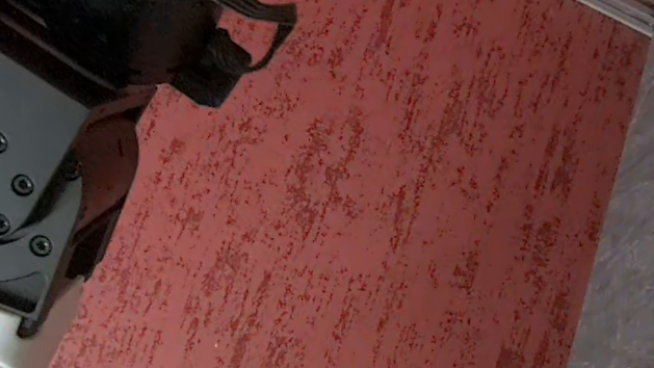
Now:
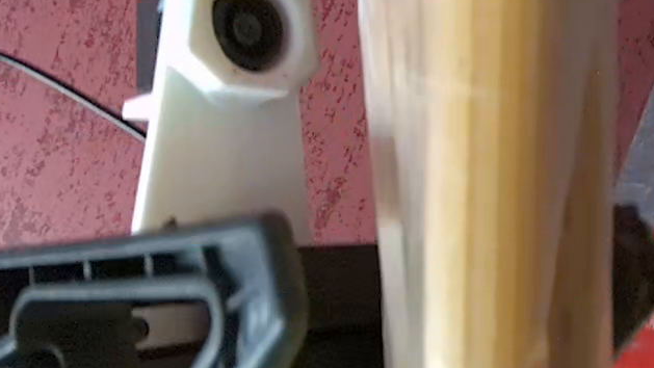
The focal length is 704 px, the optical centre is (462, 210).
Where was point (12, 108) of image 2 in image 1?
hidden
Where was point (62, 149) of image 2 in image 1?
out of view
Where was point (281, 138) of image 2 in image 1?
moved
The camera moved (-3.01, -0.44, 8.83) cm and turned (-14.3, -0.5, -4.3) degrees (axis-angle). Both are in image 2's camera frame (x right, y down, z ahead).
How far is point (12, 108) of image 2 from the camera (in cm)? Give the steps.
Match in image 1: hidden, so can't triangulate
Estimated depth ≈ 54.4 cm
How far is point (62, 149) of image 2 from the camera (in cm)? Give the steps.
Match in image 1: out of view, so can't triangulate
Estimated depth ≈ 55.7 cm
